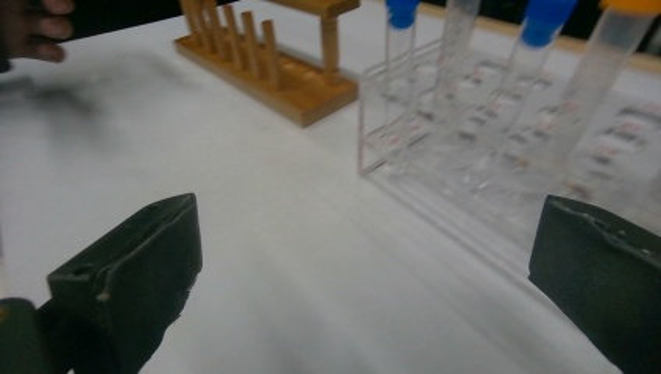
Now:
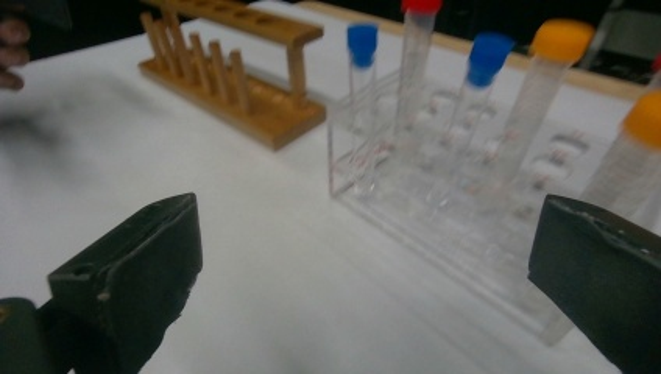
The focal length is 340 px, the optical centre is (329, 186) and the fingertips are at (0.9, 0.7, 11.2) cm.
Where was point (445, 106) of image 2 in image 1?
[490, 77]
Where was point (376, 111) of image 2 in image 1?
[413, 81]
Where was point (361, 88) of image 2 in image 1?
[397, 56]
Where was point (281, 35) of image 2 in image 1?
[315, 4]
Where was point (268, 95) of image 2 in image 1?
[300, 72]
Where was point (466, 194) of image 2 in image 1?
[513, 171]
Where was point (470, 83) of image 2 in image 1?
[523, 43]
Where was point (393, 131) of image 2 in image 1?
[432, 105]
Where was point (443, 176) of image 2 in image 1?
[487, 154]
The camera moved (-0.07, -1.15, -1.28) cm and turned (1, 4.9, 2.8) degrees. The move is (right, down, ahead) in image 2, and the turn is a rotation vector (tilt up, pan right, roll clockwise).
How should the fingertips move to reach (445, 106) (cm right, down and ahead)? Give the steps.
Match in image 1: (490, 77)
Lens distortion: small
With the camera's turn undone = (490, 77) rotated by (-1, -4.9, -2.8) degrees = (450, 80)
Disparity in y = 80 - 106 = -26 px
Pixels from centre = 80 - 186 = -106 px
Depth = (focal length * move down - pixels from centre * move ahead) / disparity = (340 * (-1.15) - (-106) * (-1.28)) / (-26) = (-391 - 135.68) / (-26) = -526.68 / (-26) = 20.3 cm
Right of the camera = (x - centre x) * depth / focal length = (445 - 329) * 20.3 / 340 = 6.9 cm
Down from the camera = (y - centre y) * depth / focal length = (106 - 186) * 20.3 / 340 = -4.8 cm
From the fingertips = (right, down, depth) - fingertips = (6.9, -4.8, 20.3) - (0.9, 0.7, 11.2) = (6.0, -5.5, 9.1) cm
Is that point where the fingertips would close? no
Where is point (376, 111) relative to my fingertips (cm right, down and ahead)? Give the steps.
Match in image 1: (413, 81)
Lens distortion: small
With the camera's turn undone = (413, 81) rotated by (-1, -4.9, -2.8) degrees = (377, 86)
Disparity in y = 86 - 111 = -25 px
Pixels from centre = 86 - 186 = -100 px
Depth = (focal length * move down - pixels from centre * move ahead) / disparity = (340 * (-1.15) - (-100) * (-1.28)) / (-25) = (-391 - 128) / (-25) = -519 / (-25) = 20.8 cm
Right of the camera = (x - centre x) * depth / focal length = (376 - 329) * 20.8 / 340 = 2.9 cm
Down from the camera = (y - centre y) * depth / focal length = (111 - 186) * 20.8 / 340 = -4.6 cm
From the fingertips = (right, down, depth) - fingertips = (2.9, -4.6, 20.8) - (0.9, 0.7, 11.2) = (2.0, -5.3, 9.6) cm
Is that point where the fingertips would close? no
